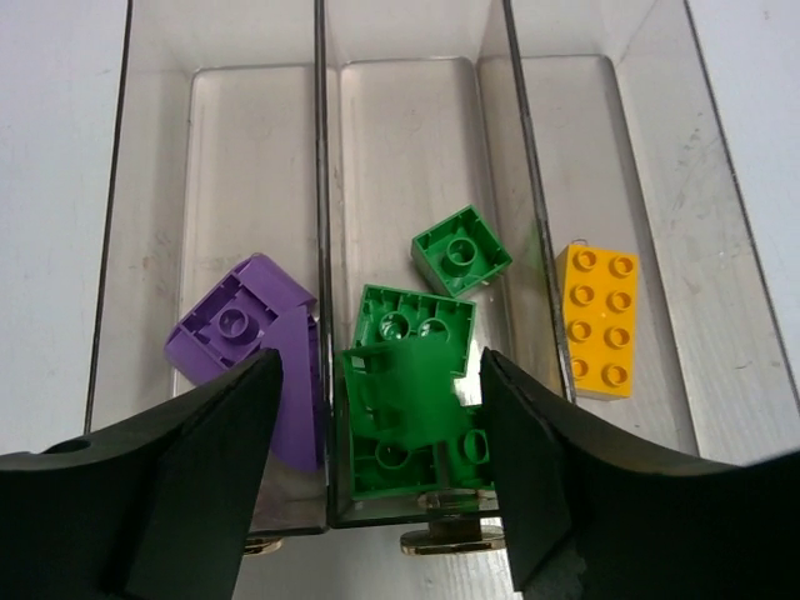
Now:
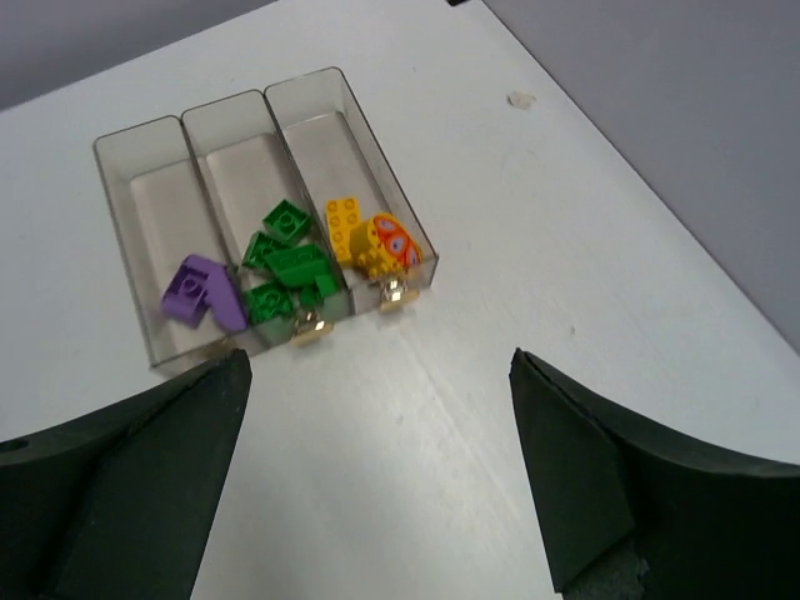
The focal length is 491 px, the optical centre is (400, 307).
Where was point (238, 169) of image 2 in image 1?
[392, 112]
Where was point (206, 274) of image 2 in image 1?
[273, 313]
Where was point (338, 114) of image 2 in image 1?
[602, 62]
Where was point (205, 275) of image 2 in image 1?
[270, 313]
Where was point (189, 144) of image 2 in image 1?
[320, 36]
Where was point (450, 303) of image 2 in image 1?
hidden
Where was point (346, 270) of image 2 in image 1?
hidden
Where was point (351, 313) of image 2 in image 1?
hidden
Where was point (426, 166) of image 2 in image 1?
[752, 219]
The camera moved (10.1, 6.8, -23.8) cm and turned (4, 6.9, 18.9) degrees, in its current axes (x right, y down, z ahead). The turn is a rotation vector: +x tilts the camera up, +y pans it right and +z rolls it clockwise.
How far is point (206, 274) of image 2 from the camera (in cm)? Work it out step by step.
Match in image 1: (273, 313)
Lens distortion: small
With the camera's turn undone = (273, 313) rotated by (-4, -6.9, -18.9) degrees = (223, 400)
Shift in y = 400 - 274 = 126 px
Pixels from centre = 400 - 307 = 93 px
Depth = (focal length × move down - pixels from centre × move ahead) / shift = (491 × 6.8 - 93 × (-23.8)) / 126 = (3338.8 - (-2213.4)) / 126 = 5552.2 / 126 = 44.1 cm
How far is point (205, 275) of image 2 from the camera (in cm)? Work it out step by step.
Match in image 1: (270, 313)
Lens distortion: small
With the camera's turn undone = (270, 313) rotated by (-4, -6.9, -18.9) degrees = (220, 401)
Shift in y = 401 - 275 = 126 px
Pixels from centre = 401 - 307 = 94 px
Depth = (focal length × move down - pixels from centre × move ahead) / shift = (491 × 6.8 - 94 × (-23.8)) / 126 = (3338.8 - (-2237.2)) / 126 = 5576 / 126 = 44.3 cm
